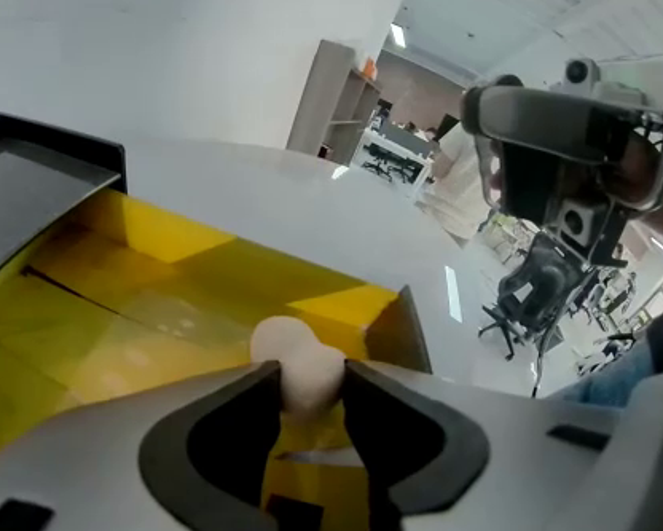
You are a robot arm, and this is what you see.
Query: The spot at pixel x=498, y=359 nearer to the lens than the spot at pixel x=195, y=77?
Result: No.
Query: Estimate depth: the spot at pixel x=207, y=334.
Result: 5.0 inches.
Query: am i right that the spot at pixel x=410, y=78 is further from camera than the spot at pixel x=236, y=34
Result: Yes.
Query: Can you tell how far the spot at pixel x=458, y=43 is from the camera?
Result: 107.2 inches.
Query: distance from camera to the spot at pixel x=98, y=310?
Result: 4.0 inches.
